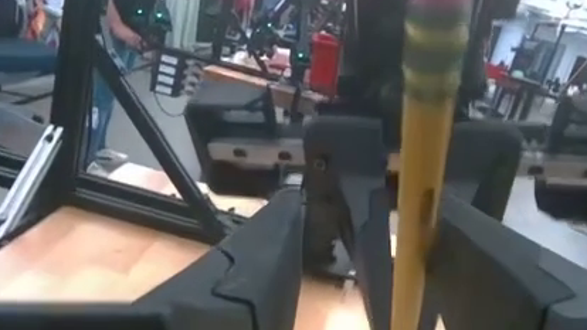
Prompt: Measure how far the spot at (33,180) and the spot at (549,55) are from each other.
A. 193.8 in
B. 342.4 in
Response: A

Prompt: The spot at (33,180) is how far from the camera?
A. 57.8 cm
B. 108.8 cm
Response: A

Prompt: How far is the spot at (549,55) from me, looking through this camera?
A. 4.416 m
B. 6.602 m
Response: A

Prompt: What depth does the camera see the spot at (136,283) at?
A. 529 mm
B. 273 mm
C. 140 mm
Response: A

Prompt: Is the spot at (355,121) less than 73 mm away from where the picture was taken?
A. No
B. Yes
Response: A

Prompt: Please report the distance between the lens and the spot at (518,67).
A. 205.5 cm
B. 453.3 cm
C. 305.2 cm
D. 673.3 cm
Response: B

